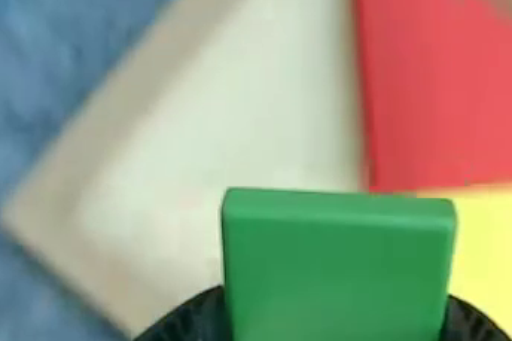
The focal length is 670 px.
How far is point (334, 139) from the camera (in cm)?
15.6
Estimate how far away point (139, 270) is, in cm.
15.6
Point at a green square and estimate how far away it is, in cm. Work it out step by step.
Location: (335, 276)
Endpoints: (225, 283), (445, 294)
Size in the image = sqrt((445 - 225)^2 + (294 - 283)^2) = 220 px
Real size: about 3.5 cm
Distance from the camera = focal length * real size / size in the image = 670 * 3.5 / 220 = 10.7 cm
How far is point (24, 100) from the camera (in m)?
0.154
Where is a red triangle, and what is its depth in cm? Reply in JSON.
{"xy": [471, 103], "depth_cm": 15.0}
